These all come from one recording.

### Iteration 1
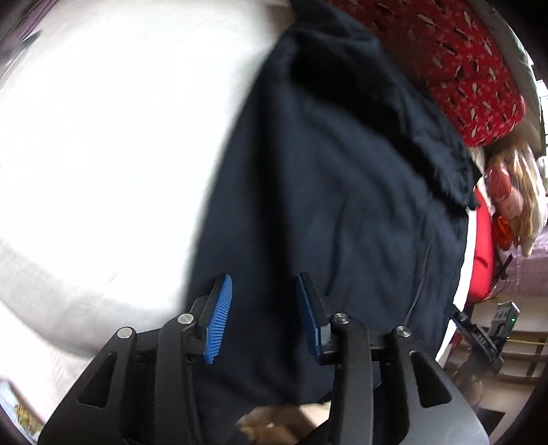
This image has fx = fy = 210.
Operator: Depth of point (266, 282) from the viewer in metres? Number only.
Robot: 0.131
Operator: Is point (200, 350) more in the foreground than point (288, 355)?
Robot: yes
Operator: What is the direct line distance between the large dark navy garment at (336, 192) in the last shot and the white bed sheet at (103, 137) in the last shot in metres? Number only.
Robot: 0.185
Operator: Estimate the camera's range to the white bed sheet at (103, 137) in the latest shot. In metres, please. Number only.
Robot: 0.118

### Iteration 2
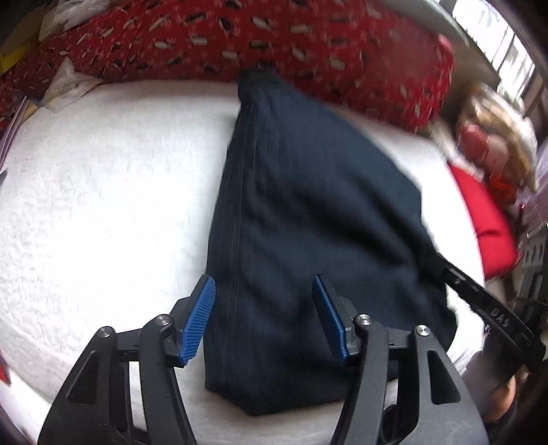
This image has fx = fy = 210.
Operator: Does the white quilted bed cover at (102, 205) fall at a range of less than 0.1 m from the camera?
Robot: no
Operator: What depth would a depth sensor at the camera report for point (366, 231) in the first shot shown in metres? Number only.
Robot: 0.145
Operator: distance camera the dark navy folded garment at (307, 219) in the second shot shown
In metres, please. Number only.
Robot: 0.146
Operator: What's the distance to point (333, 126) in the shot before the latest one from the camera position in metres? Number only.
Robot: 0.148
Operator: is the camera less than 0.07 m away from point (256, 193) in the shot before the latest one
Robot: no
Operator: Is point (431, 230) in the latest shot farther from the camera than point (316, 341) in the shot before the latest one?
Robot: yes
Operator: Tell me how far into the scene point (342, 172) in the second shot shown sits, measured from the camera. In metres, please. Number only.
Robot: 0.161
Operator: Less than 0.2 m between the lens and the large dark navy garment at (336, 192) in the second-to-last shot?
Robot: yes
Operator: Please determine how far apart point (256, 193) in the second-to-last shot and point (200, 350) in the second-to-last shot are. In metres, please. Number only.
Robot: 0.101
